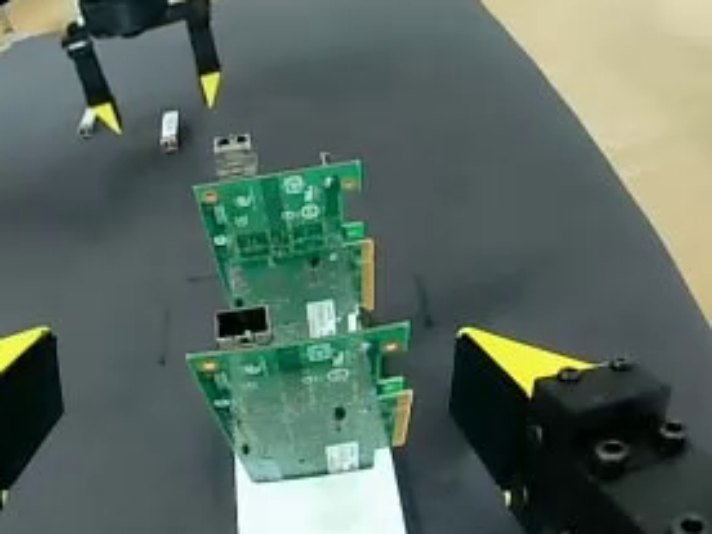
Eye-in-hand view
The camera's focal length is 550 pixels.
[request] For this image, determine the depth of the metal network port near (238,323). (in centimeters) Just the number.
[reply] 15.5
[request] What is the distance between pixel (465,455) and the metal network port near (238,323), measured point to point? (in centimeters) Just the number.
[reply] 17.3
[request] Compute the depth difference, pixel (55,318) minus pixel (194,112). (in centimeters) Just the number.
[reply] -15.6
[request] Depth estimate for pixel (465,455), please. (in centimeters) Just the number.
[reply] 27.4
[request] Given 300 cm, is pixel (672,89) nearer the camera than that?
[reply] Yes.
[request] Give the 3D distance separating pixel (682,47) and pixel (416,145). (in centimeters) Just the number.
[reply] 213.5
